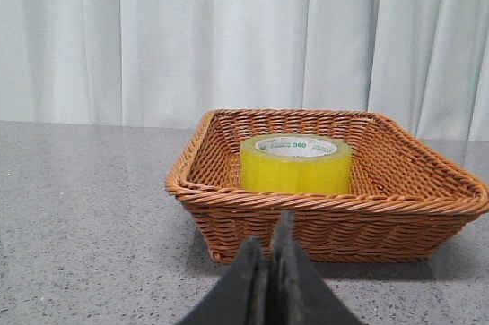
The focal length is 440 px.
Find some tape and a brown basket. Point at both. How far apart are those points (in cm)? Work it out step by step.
Tape: pixel (278, 162), depth ≈ 38.8 cm
Brown basket: pixel (412, 200), depth ≈ 30.1 cm
Difference across the image ≈ 9.5 cm
Depth difference = 38.8 − 30.1 = 8.7 cm
Straight-line distance = √(difference across the image² + depth difference²) = √(9.5² + 8.7²) = 12.9 cm
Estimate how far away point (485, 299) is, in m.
0.31
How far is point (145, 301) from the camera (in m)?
0.29
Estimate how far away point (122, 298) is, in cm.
29.0
